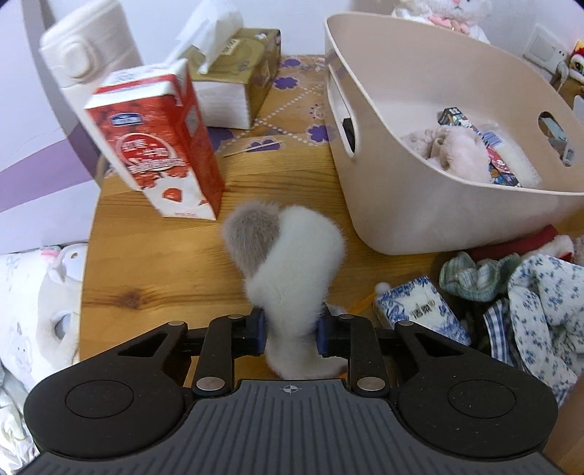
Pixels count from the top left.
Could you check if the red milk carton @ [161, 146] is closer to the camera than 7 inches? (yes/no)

yes

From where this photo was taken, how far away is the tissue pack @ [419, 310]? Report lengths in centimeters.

15.9 centimeters

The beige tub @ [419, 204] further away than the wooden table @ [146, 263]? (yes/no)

no

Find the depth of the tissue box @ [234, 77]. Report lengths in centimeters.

18.7 centimeters

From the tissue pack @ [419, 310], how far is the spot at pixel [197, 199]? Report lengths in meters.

0.163 meters

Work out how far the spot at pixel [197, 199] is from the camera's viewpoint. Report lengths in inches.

6.8 inches

